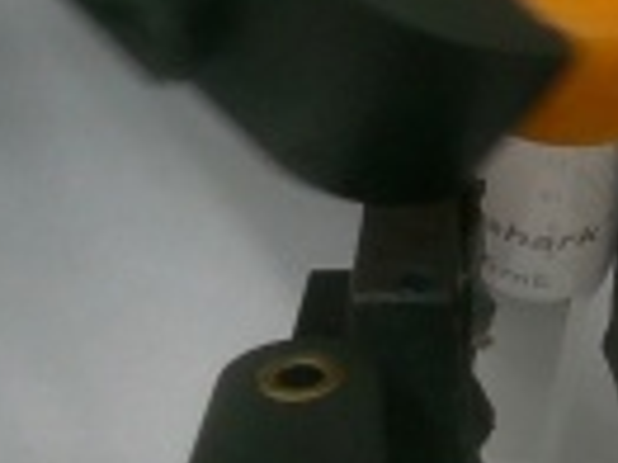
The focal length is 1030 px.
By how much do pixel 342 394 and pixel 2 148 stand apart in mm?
230

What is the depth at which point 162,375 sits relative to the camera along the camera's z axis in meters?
0.239

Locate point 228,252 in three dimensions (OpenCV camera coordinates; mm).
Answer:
(-19, 5, 255)

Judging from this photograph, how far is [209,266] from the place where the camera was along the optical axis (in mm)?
253

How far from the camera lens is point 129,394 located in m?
0.237

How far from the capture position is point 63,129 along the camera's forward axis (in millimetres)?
283

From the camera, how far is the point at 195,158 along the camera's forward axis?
272 millimetres

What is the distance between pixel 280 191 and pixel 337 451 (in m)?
0.199

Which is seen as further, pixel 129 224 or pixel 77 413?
pixel 129 224

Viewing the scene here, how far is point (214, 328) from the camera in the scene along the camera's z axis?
0.800 ft

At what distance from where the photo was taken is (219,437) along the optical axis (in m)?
0.068

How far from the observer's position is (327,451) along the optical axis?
6.6 cm

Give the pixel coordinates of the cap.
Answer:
[601,25]

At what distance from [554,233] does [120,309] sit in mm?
171

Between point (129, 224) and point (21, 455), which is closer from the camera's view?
point (21, 455)

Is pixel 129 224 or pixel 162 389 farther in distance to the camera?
pixel 129 224

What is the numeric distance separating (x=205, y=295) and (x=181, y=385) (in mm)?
23

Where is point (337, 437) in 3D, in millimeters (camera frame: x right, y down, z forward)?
(2, 13, 67)
